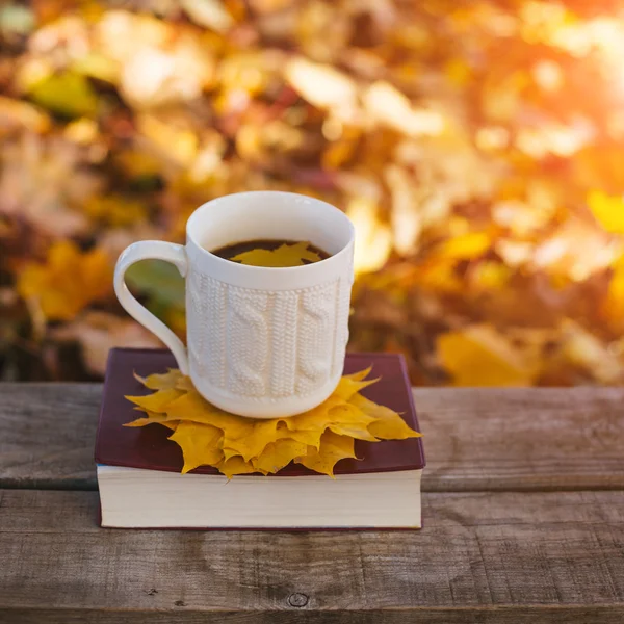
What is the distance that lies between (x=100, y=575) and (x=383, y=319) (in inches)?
29.7

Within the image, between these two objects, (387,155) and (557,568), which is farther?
(387,155)

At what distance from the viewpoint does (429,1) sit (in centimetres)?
213

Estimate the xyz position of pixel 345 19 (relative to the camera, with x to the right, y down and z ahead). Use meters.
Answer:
(0.08, -0.67, 1.88)

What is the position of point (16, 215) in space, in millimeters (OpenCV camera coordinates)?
(-464, -151, 1286)

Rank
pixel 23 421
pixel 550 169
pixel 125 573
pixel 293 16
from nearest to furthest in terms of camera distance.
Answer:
pixel 125 573, pixel 23 421, pixel 550 169, pixel 293 16

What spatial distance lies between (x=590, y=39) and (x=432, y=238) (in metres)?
0.81

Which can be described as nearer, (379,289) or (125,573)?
(125,573)

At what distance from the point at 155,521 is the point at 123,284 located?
0.18 m

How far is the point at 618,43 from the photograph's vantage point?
177 cm

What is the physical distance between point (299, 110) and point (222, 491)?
3.83ft

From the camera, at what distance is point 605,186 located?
4.85 ft

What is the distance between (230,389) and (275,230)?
5.6 inches

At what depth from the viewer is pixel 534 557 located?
61 centimetres

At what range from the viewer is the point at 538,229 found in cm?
145

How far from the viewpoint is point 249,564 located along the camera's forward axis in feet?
1.94

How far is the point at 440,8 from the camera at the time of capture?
212 centimetres

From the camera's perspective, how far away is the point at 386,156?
1519 millimetres

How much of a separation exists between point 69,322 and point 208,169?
1.53 feet

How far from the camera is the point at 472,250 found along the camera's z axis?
1423mm

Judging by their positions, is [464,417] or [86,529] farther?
[464,417]

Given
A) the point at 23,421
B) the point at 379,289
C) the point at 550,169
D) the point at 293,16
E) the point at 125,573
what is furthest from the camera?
the point at 293,16

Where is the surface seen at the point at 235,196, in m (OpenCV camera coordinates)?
(-0.06, -0.09, 0.66)
